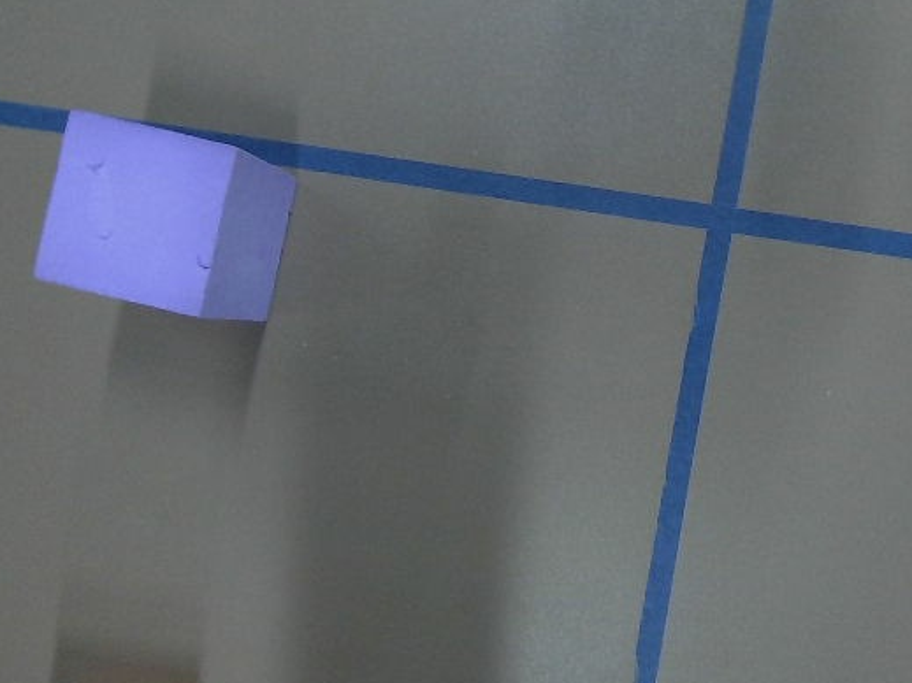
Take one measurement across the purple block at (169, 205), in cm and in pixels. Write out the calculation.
Actual size ≈ 6.0 cm
Edges: (147, 307), (186, 134)
Apparent size = √((186 - 147)² + (307 - 134)²) = 177 px
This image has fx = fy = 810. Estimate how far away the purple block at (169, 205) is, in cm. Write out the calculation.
Distance = focal length · actual size / apparent size = 810 · 6.0 / 177 = 27.5 cm
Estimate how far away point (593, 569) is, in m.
0.330
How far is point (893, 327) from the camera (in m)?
0.323
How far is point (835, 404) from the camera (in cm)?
32.5
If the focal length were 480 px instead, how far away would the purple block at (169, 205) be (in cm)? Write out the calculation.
Distance = focal length · actual size / apparent size = 480 · 6.0 / 177 = 16.3 cm
